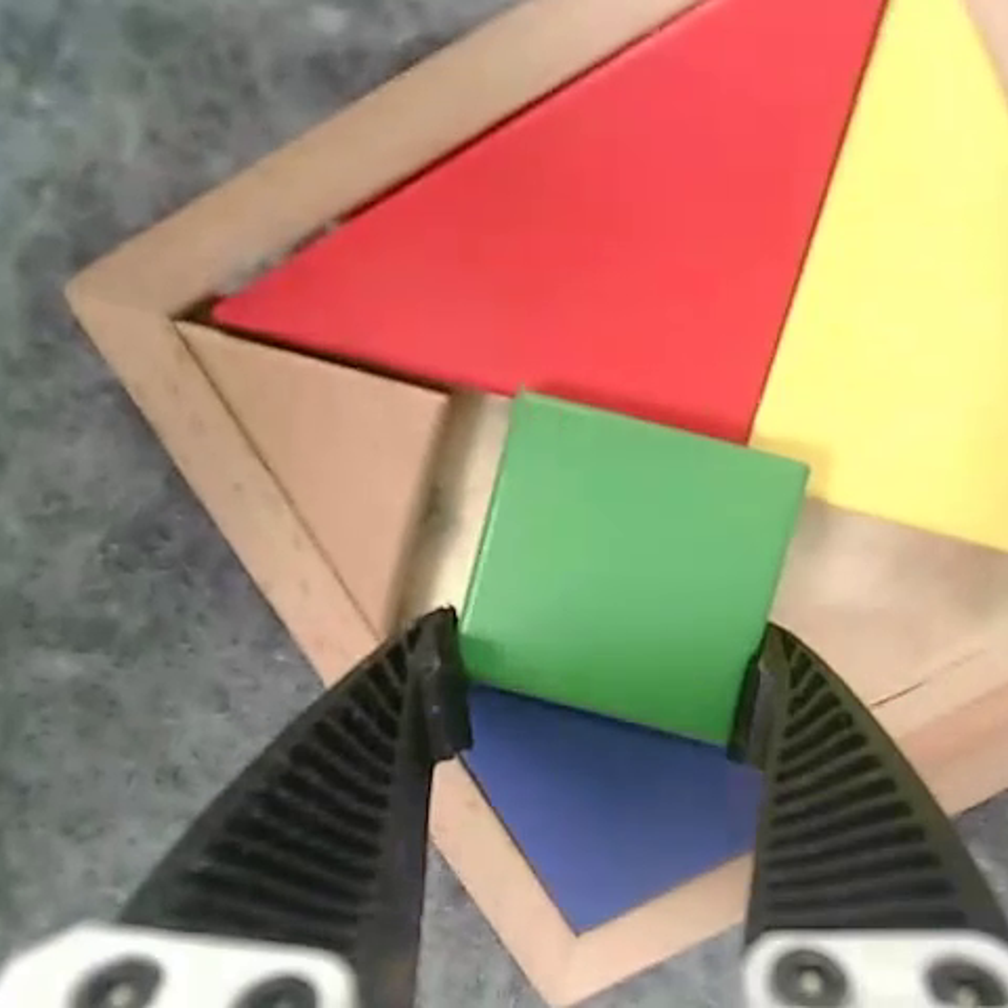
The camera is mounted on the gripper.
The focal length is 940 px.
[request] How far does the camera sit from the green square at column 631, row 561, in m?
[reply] About 0.116 m from the camera.
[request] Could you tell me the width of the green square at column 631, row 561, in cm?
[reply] I'd put it at 3.7 cm.
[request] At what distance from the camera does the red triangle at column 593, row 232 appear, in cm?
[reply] Its depth is about 11.8 cm.
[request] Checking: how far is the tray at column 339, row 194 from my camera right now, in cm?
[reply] Its depth is about 11.9 cm.
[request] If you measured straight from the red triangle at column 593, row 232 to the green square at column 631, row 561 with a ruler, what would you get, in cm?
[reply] About 4.1 cm apart.
